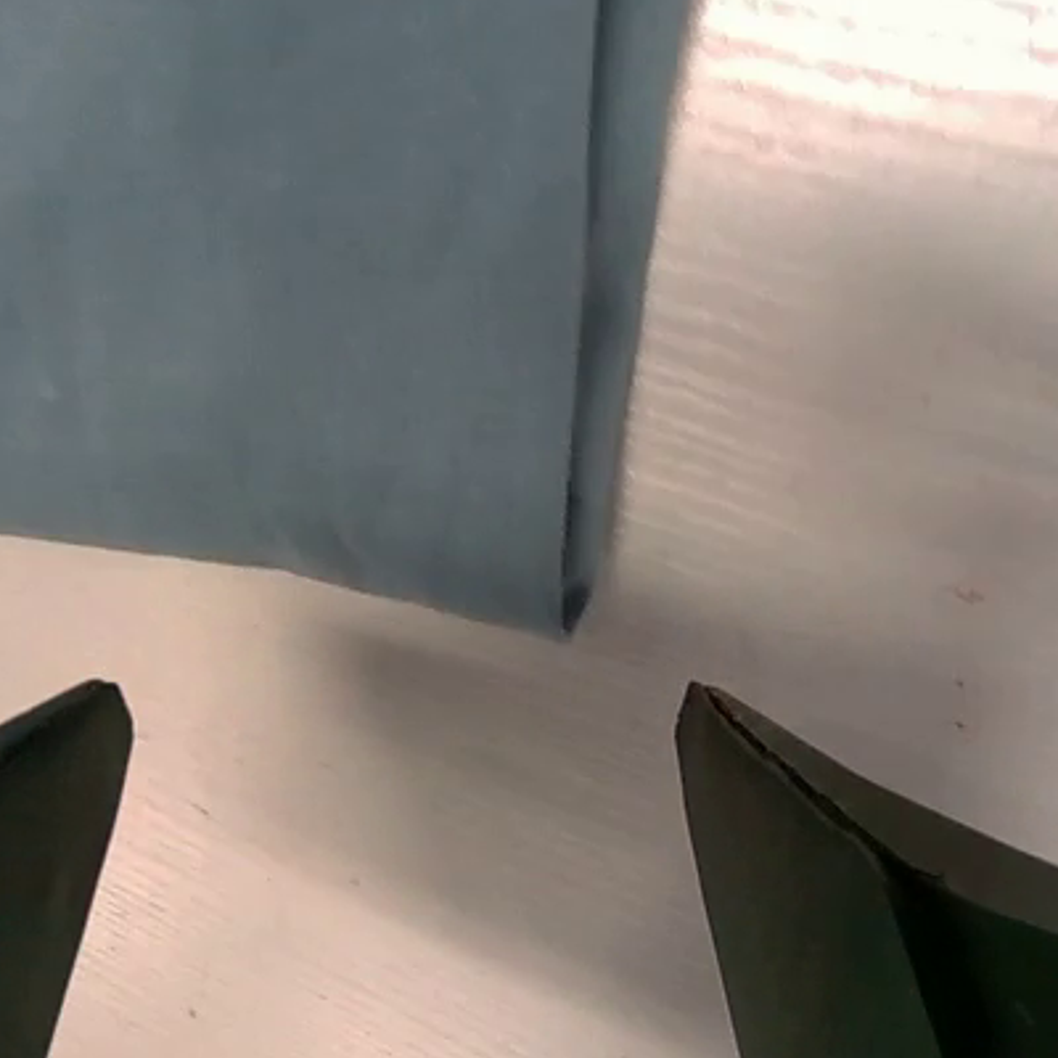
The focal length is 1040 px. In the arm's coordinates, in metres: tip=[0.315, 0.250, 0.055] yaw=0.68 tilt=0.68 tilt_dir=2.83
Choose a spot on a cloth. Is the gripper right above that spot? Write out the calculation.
Cloth: at (236, 252)
Where the gripper would land: (496, 624)
Gap right in the image ≈ -0.048 m
Gap up in the image ≈ 0.062 m
Image right, in the arm's axes = (cos(yaw), sin(yaw)) = (cos(0.68), sin(0.68)) = (0.778, 0.629)
Image up, in the arm's axes = (-sin(yaw), cos(yaw)) = (-0.629, 0.778)
Move = gap right × image right + gap up × image up = -0.048 × (0.778, 0.629) + 0.062 × (-0.629, 0.778) = (-0.076, 0.018) m
Goal = tip + move = (0.315, 0.250) + (-0.076, 0.018) = (0.239, 0.268) m
Distance to move = √((-0.076)² + 0.018²) = 0.078 m
Lined up (within 0.02 m)? 0.078 ≥ 0.02, so no
